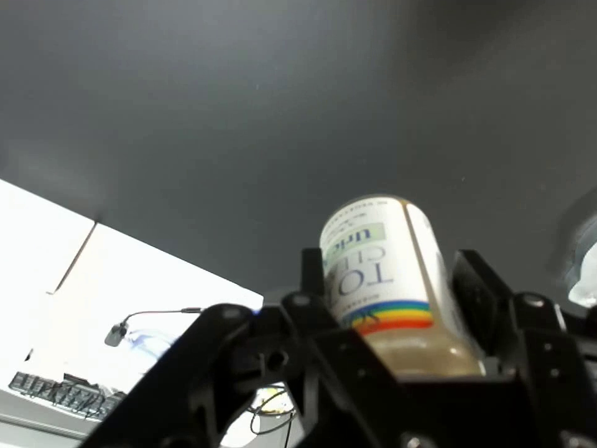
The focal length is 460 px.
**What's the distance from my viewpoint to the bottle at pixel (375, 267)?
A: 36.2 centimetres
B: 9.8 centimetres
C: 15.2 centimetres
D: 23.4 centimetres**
C

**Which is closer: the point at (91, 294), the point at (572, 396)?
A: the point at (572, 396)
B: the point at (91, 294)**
A

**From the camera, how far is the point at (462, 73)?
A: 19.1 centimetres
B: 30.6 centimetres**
B

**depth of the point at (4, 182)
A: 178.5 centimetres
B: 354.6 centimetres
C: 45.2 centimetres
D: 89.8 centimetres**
C

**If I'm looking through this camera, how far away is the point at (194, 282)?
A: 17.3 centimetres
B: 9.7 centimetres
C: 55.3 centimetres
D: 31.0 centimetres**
C

